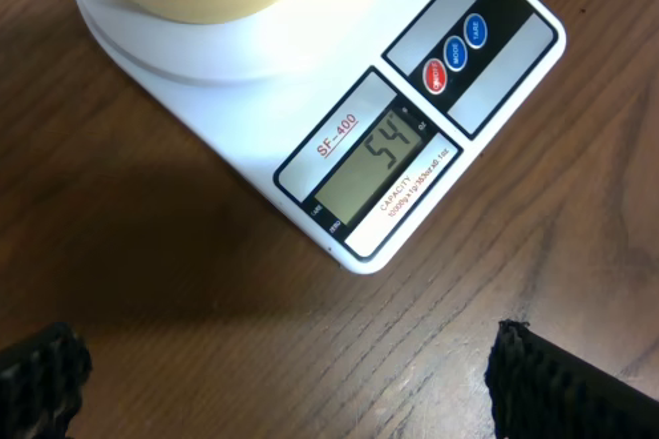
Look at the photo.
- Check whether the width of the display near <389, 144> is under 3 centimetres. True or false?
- true
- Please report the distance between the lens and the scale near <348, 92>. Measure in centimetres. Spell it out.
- nineteen centimetres
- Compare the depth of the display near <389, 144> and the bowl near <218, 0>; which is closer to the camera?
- the bowl
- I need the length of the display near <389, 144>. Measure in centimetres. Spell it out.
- five centimetres
